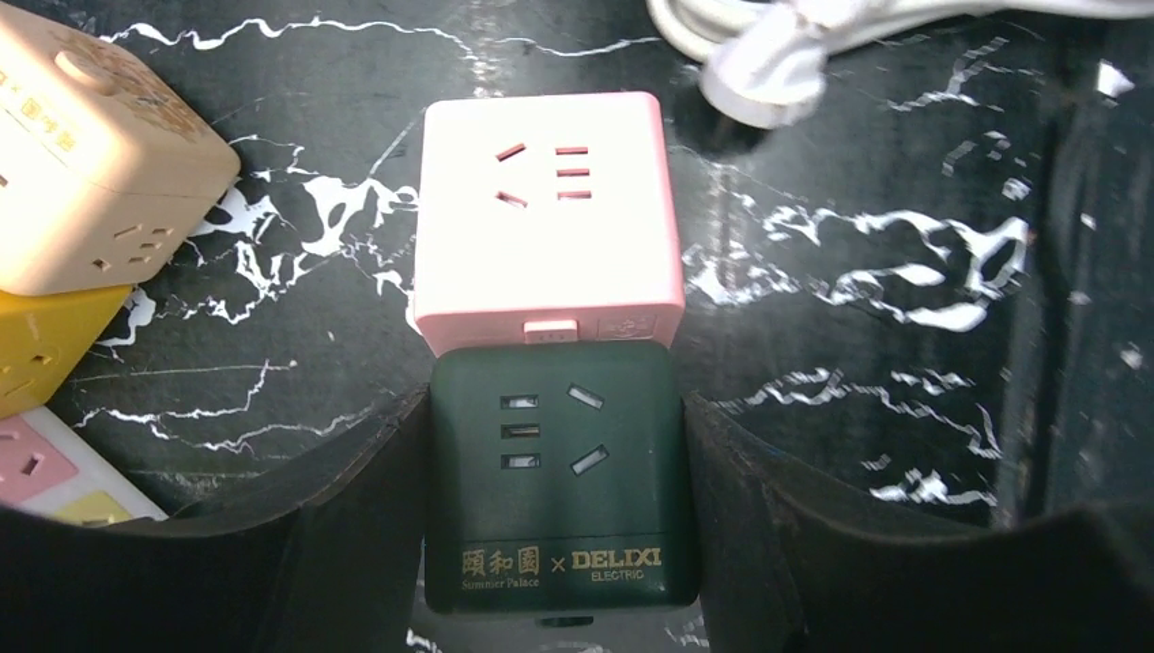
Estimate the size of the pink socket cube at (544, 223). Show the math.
Actual span ≈ 5.7 cm
Edge pixels: (417, 229), (674, 217)
Span in the image = √((674 - 417)² + (229 - 217)²) = 257 px
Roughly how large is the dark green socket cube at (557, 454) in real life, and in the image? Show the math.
Actual span ≈ 5.4 cm
Edge pixels: (553, 344), (564, 614)
Span in the image = √((564 - 553)² + (614 - 344)²) = 270 px
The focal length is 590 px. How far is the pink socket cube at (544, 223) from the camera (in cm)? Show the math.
Distance = focal length · actual span / span in the image = 590 · 5.7 / 257 = 13.1 cm
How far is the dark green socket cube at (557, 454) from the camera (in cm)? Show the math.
Distance = focal length · actual span / span in the image = 590 · 5.4 / 270 = 11.8 cm
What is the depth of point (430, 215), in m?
0.131
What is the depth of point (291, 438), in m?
0.217
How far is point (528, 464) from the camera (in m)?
0.120
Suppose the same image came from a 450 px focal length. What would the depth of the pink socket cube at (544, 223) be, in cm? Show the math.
Distance = focal length · actual span / span in the image = 450 · 5.7 / 257 = 10.0 cm
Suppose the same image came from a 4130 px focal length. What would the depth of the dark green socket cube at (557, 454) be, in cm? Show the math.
Distance = focal length · actual span / span in the image = 4130 · 5.4 / 270 = 82.6 cm
